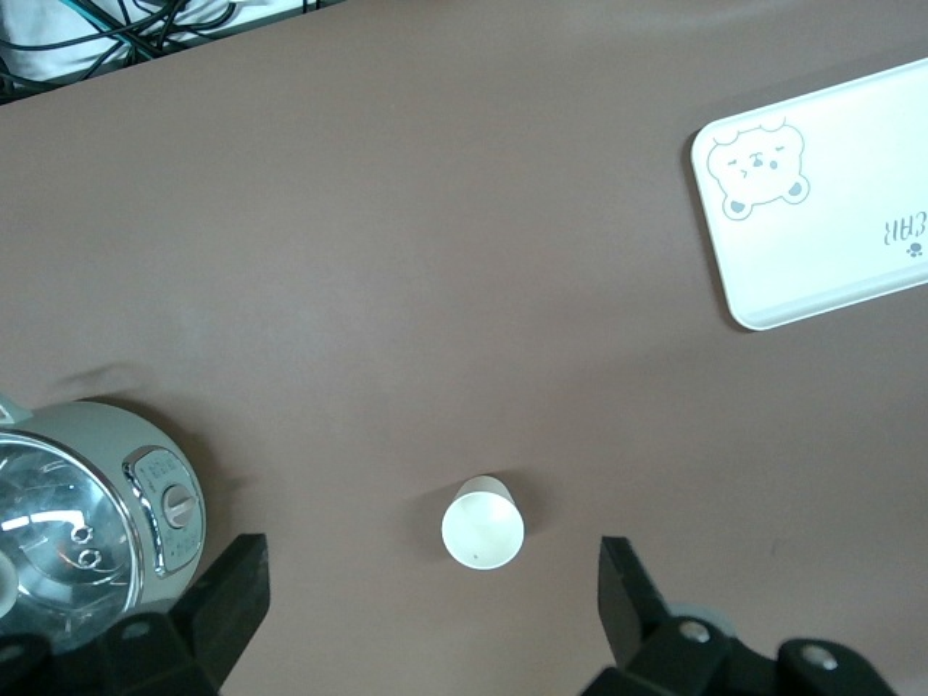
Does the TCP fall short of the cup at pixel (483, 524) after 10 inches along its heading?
yes
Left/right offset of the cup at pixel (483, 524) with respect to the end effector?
0.9 inches to the right
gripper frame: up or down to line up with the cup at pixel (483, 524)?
down
